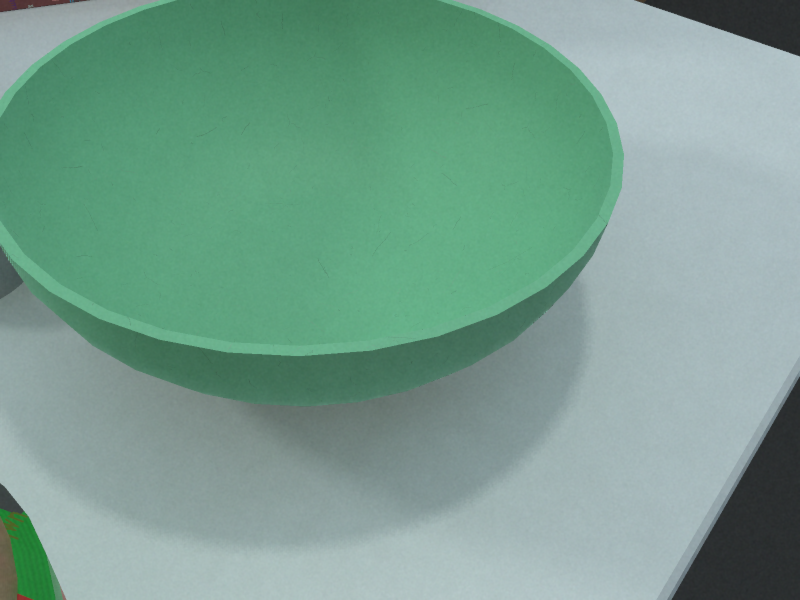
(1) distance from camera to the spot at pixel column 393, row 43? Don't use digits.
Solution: Thirty-three centimetres.
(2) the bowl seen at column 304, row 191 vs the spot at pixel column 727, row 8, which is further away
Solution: The spot at pixel column 727, row 8.
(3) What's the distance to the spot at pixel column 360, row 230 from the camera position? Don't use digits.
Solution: Thirty-one centimetres.
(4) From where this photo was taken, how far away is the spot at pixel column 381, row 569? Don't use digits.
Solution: Twenty-three centimetres.
